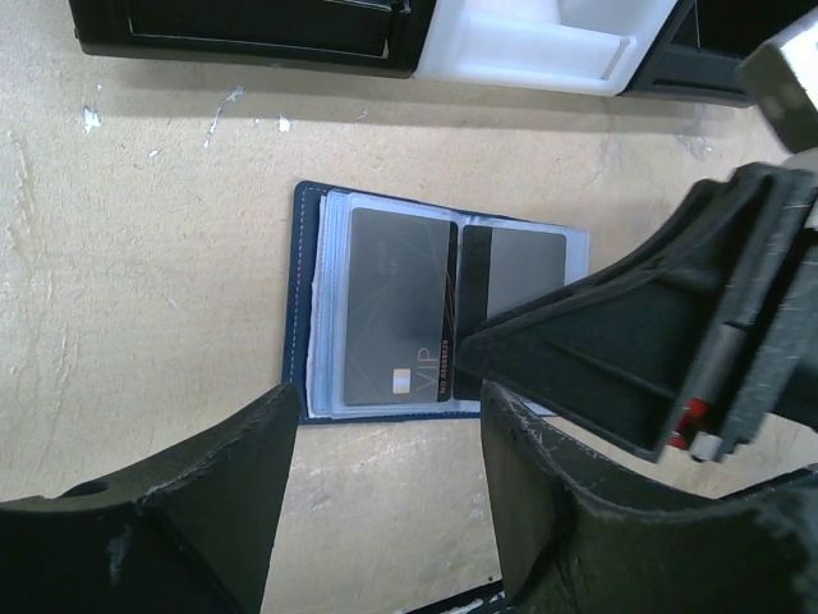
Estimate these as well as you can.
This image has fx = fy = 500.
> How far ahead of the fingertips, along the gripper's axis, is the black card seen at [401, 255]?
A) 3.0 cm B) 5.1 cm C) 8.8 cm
C)
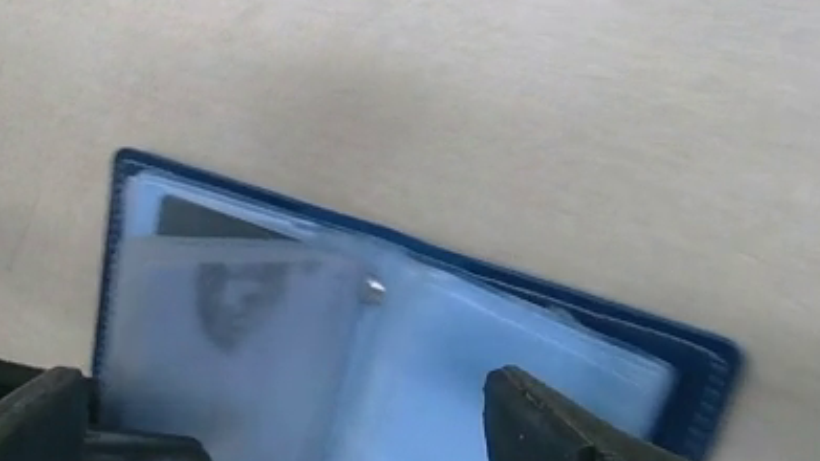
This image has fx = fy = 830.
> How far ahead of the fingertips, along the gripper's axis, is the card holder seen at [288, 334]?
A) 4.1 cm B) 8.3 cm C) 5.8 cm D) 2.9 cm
D)
